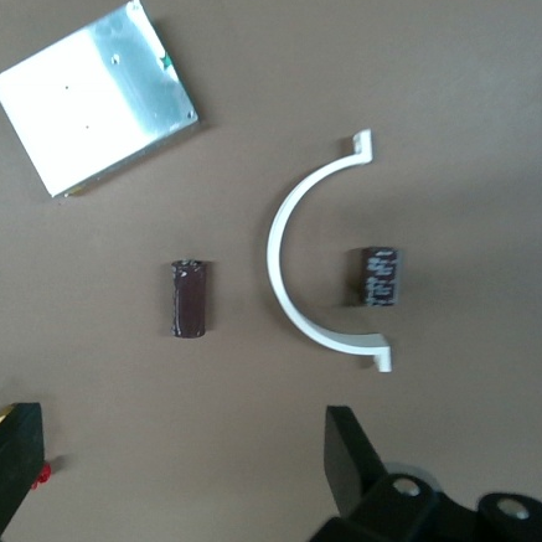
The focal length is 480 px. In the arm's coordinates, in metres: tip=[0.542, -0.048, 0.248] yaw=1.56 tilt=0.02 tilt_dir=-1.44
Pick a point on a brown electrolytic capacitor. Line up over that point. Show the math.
Brown electrolytic capacitor: pixel (189, 272)
Where the gripper would land: (208, 294)
Error right in the picture ≈ -0.015 m
Error up in the picture ≈ 0.023 m
Picture right, in the arm's axes = (cos(yaw), sin(yaw)) = (cos(1.56), sin(1.56)) = (0.011, 1.000)
Picture up, in the arm's axes = (-sin(yaw), cos(yaw)) = (-1.000, 0.011)
Move = error right × picture right + error up × picture up = -0.015 × (0.011, 1.000) + 0.023 × (-1.000, 0.011) = (-0.023, -0.015) m
Target = tip + move = (0.542, -0.048) + (-0.023, -0.015) = (0.519, -0.063) m
Distance to move = √((-0.023)² + (-0.015)²) = 0.027 m
Lined up before moving (within 0.02 m)? 0.027 ≥ 0.02, so no
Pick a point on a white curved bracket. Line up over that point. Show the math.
White curved bracket: pixel (371, 344)
Where the gripper would land: (208, 294)
Error right in the picture ≈ 0.137 m
Error up in the picture ≈ -0.042 m
Picture right, in the arm's axes = (cos(yaw), sin(yaw)) = (cos(1.56), sin(1.56)) = (0.011, 1.000)
Picture up, in the arm's axes = (-sin(yaw), cos(yaw)) = (-1.000, 0.011)
Move = error right × picture right + error up × picture up = 0.137 × (0.011, 1.000) + (-0.042) × (-1.000, 0.011) = (0.044, 0.137) m
Target = tip + move = (0.542, -0.048) + (0.044, 0.137) = (0.586, 0.089) m
Distance to move = √(0.044² + 0.137²) = 0.144 m
Lined up before moving (within 0.02 m)? 0.144 ≥ 0.02, so no
